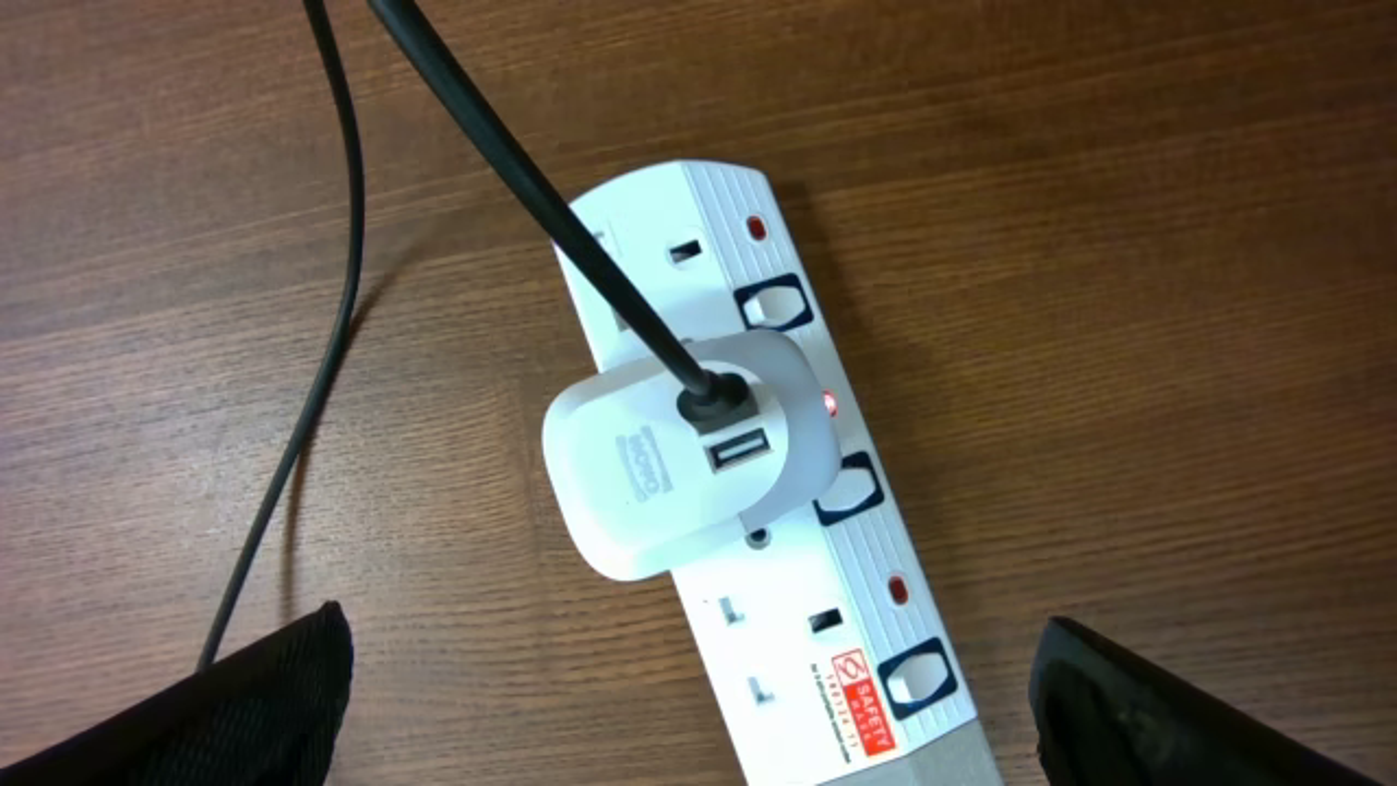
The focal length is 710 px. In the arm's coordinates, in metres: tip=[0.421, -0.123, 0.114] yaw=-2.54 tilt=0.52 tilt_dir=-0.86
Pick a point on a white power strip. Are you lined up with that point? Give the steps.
White power strip: at (821, 640)
Where the gripper would land: (715, 554)
Offset right in the picture: about 0.028 m
Offset up in the picture: about -0.023 m
Picture right, in the arm's axes = (cos(yaw), sin(yaw)) = (cos(-2.54), sin(-2.54)) = (-0.824, -0.566)
Picture up, in the arm's axes = (-sin(yaw), cos(yaw)) = (0.566, -0.824)
Move = offset right * picture right + offset up * picture up = 0.028 * (-0.824, -0.566) + (-0.023) * (0.566, -0.824) = (-0.036, 0.003) m
Goal = tip + move = (0.421, -0.123) + (-0.036, 0.003) = (0.385, -0.120) m
Distance to move = sqrt((-0.036)^2 + 0.003^2) = 0.036 m
Lined up (within 0.02 m)? 0.036 >= 0.02, so no
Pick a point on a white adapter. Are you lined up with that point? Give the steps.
White adapter: at (666, 490)
Where the gripper would land: (715, 554)
Offset right in the picture: about -0.011 m
Offset up in the picture: about 0.018 m
Picture right, in the arm's axes = (cos(yaw), sin(yaw)) = (cos(-2.54), sin(-2.54)) = (-0.824, -0.566)
Picture up, in the arm's axes = (-sin(yaw), cos(yaw)) = (0.566, -0.824)
Move = offset right * picture right + offset up * picture up = -0.011 * (-0.824, -0.566) + 0.018 * (0.566, -0.824) = (0.019, -0.009) m
Goal = tip + move = (0.421, -0.123) + (0.019, -0.009) = (0.440, -0.132) m
Distance to move = sqrt(0.019^2 + (-0.009)^2) = 0.021 m
Lined up (within 0.02 m)? 0.021 >= 0.02, so no
